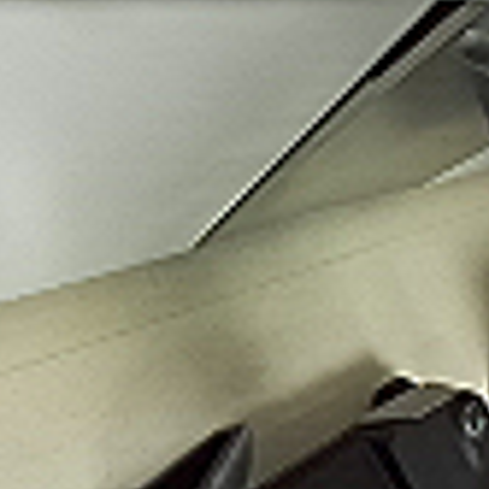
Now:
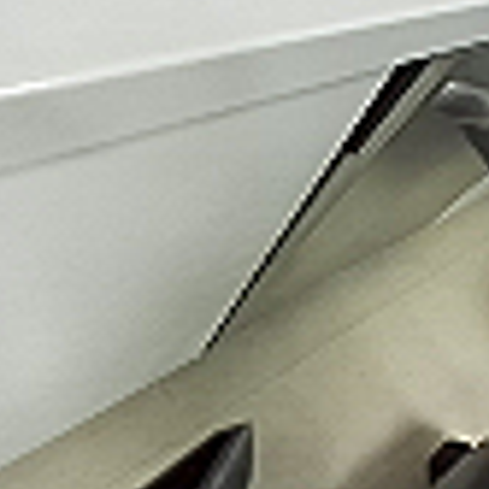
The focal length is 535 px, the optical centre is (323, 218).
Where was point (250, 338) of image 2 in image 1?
[238, 248]
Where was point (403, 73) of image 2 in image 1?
[440, 8]
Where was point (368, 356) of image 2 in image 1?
[342, 290]
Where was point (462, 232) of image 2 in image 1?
[456, 200]
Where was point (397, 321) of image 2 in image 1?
[376, 265]
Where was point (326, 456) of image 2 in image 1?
[285, 367]
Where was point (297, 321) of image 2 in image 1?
[284, 243]
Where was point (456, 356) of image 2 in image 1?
[422, 309]
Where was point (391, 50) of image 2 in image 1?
out of view
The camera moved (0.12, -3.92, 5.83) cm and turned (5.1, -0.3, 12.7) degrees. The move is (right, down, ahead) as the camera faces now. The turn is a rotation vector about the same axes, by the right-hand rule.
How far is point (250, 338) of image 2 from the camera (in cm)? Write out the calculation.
Same point in image 1: (238, 248)
Lens distortion: small
Corrected for the turn = (238, 248) rotated by (-5.1, 0.3, -12.7) degrees = (254, 314)
Disparity in y = 314 - 338 = -24 px
Pixels from centre = 314 - 218 = 96 px
Depth = (focal length × move down - pixels from centre × move ahead) / disparity = (535 × (-3.92) - 96 × 5.83) / (-24) = (-2097.2 - 559.68) / (-24) = -2656.88 / (-24) = 110.7 cm
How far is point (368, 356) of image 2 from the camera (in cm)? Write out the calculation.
Same point in image 1: (342, 290)
Lens distortion: small
Corrected for the turn = (342, 290) rotated by (-5.1, 0.3, -12.7) degrees = (366, 332)
Disparity in y = 332 - 356 = -24 px
Pixels from centre = 332 - 218 = 114 px
Depth = (focal length × move down - pixels from centre × move ahead) / disparity = (535 × (-3.92) - 114 × 5.83) / (-24) = (-2097.2 - 664.62) / (-24) = -2761.82 / (-24) = 115.1 cm
